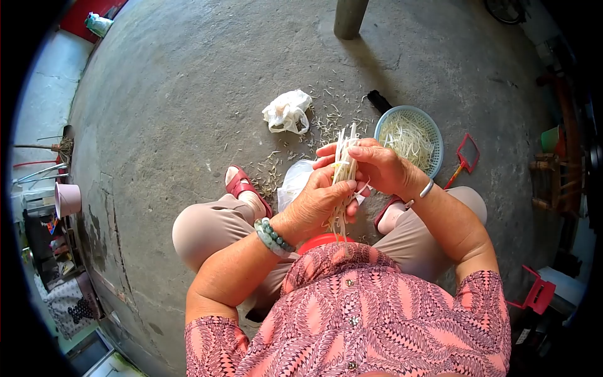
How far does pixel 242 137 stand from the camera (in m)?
0.723

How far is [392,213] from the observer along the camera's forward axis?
0.627 metres

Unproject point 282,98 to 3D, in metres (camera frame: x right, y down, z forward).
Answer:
(-0.095, -0.325, 0.676)

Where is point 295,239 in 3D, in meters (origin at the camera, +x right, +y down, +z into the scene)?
(-0.017, 0.077, 0.263)

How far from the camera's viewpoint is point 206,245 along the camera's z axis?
26.7 centimetres

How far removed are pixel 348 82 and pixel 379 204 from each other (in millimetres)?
506

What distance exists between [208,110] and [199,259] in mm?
702

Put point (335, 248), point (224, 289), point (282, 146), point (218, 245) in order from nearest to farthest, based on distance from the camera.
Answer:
point (224, 289) < point (218, 245) < point (335, 248) < point (282, 146)

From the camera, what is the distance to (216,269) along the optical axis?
0.783 ft

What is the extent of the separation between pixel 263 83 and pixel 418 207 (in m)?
0.726

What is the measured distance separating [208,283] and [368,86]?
81.7cm

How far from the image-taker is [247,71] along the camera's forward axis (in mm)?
710

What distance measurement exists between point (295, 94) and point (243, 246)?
603 millimetres

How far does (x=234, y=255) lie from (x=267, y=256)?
49mm

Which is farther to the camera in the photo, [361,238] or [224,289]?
[361,238]

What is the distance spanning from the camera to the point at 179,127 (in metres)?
0.739

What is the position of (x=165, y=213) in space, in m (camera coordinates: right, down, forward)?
(-0.723, 0.148, 0.775)

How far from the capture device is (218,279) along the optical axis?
23.1 centimetres

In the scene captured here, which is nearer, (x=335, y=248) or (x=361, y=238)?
(x=335, y=248)

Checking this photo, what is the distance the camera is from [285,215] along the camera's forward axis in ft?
0.853

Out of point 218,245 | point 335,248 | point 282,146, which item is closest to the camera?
point 218,245

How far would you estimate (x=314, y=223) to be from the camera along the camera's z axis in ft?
0.827
